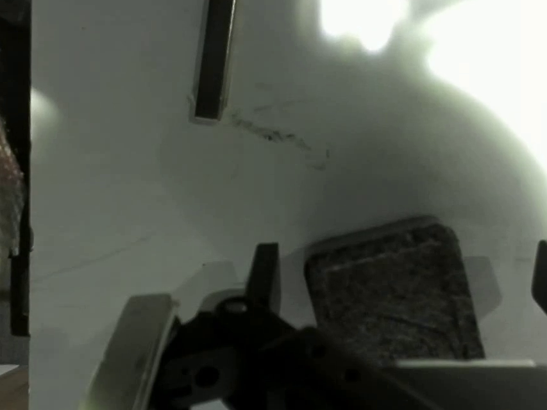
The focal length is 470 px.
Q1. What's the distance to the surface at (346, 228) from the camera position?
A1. 17.5 centimetres.

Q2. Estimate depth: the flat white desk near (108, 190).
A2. 19.6 centimetres.

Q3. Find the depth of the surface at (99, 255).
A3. 19.6 centimetres.

